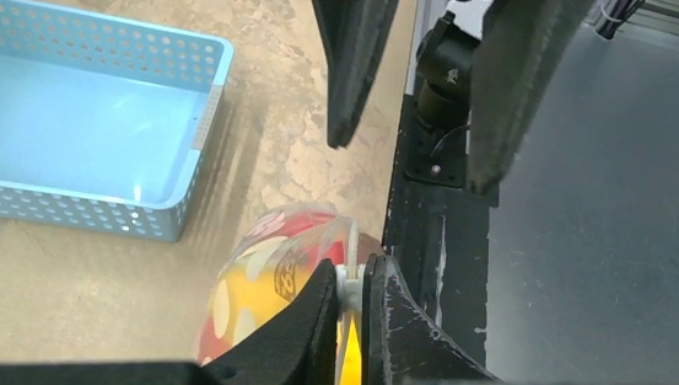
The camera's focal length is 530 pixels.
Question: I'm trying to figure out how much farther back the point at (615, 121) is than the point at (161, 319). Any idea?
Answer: ~20 cm.

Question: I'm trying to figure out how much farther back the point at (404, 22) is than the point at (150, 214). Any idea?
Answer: ~27 cm.

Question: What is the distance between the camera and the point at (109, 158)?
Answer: ~56 cm.

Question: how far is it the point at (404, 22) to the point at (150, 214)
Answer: ~45 cm.

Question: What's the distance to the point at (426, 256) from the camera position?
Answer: ~54 cm.

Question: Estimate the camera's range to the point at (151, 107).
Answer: ~60 cm.

